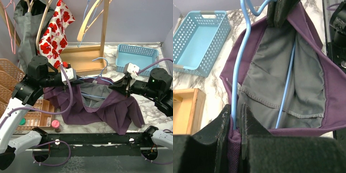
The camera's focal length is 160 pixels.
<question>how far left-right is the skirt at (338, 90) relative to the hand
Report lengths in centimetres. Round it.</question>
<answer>right: 13</answer>
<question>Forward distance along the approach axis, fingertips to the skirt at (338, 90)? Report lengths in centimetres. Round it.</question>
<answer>5</answer>
